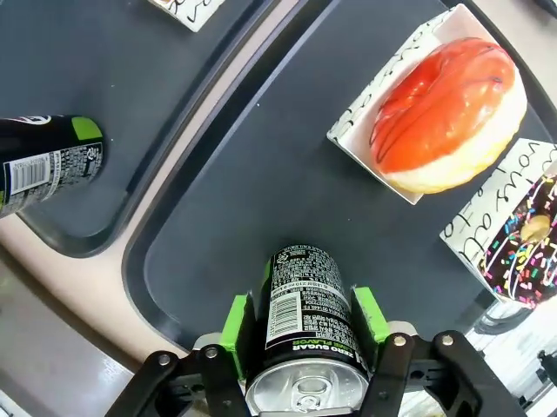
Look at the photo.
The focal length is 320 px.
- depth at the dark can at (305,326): 4.6 in
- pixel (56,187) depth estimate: 5.9 in
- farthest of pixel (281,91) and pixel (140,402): pixel (281,91)
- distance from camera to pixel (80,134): 6.5 in
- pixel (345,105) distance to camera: 7.4 in
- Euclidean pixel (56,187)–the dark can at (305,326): 6.1 in
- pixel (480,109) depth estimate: 4.0 in
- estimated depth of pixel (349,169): 7.9 in
